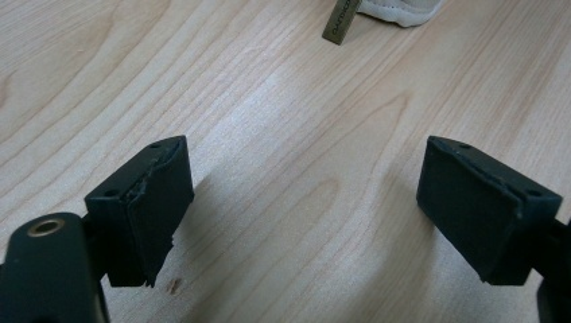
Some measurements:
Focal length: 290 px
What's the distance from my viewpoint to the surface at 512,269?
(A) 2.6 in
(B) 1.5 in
A
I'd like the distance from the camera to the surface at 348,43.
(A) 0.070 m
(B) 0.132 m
B
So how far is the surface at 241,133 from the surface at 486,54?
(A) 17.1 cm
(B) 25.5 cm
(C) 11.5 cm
C
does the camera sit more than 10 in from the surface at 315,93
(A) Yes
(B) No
B
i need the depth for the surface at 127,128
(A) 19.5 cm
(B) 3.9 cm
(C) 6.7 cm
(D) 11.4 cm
D
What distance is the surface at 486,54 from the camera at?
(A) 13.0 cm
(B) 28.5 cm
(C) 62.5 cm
A
